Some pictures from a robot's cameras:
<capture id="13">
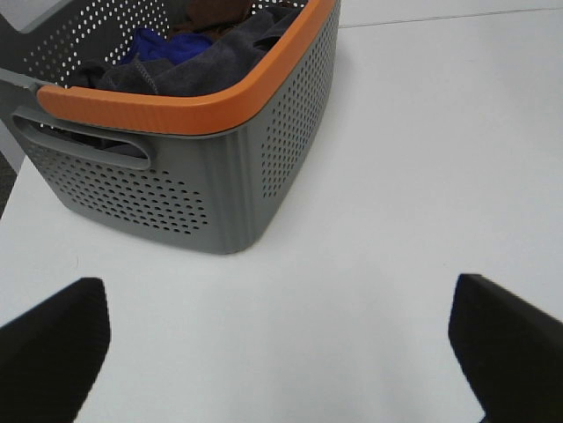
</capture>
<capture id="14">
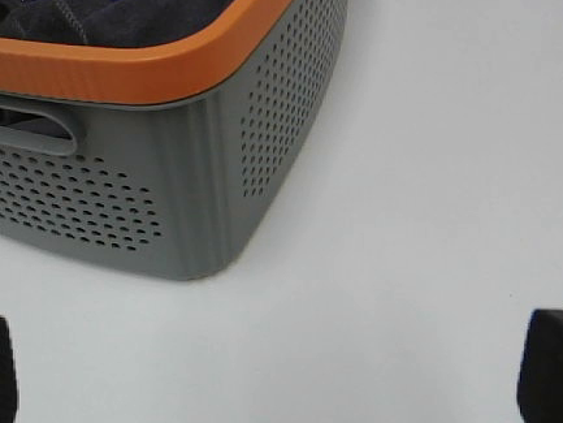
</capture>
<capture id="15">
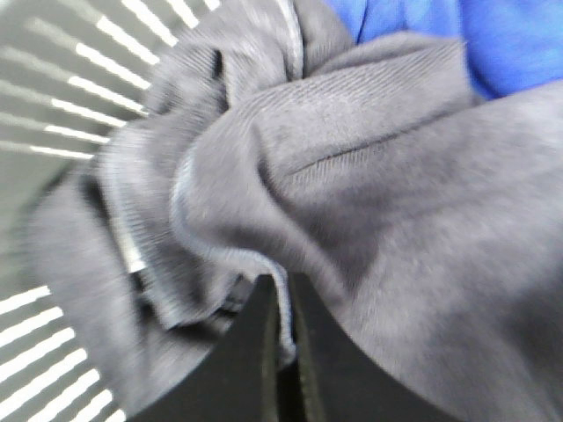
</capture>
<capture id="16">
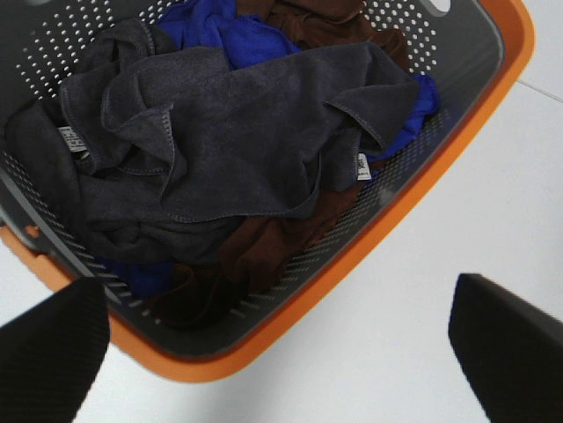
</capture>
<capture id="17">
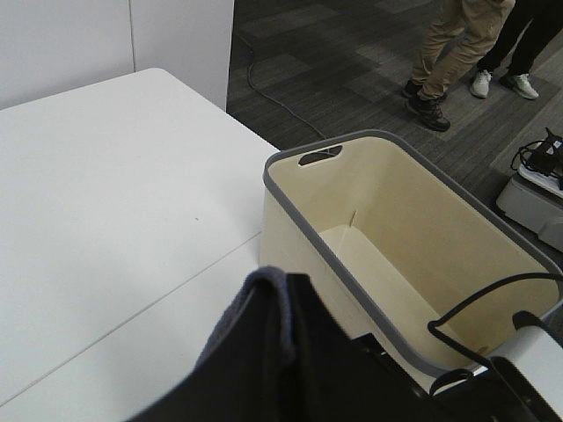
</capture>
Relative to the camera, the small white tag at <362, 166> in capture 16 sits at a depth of 40.4 cm.
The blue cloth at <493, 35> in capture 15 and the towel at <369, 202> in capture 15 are 8.3 cm apart.
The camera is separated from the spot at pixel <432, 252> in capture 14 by 43.9 cm.
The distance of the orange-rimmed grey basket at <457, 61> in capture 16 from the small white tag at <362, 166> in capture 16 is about 12.7 cm.
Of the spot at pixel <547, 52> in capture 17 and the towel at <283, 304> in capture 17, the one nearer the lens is the towel at <283, 304> in capture 17.
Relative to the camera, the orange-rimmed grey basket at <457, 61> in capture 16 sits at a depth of 39.8 cm.
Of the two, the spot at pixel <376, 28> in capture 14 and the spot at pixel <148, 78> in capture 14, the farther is the spot at pixel <376, 28> in capture 14.
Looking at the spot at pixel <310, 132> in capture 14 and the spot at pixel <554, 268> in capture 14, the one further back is the spot at pixel <310, 132> in capture 14.
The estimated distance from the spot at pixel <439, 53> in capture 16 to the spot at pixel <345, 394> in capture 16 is 34.0 cm.
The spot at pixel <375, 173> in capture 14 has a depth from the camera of 48.6 cm.
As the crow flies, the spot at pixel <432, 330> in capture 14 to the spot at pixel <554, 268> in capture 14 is 9.7 cm.
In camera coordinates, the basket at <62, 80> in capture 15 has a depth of 13.6 cm.
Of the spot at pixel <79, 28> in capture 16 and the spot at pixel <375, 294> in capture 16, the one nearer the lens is the spot at pixel <79, 28> in capture 16.
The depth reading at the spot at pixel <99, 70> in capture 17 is 111.0 cm.
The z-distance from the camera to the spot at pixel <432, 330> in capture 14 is 40.3 cm.
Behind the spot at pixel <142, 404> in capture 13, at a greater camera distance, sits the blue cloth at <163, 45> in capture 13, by 20.6 cm.
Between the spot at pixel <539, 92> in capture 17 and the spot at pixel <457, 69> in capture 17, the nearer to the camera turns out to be the spot at pixel <457, 69> in capture 17.
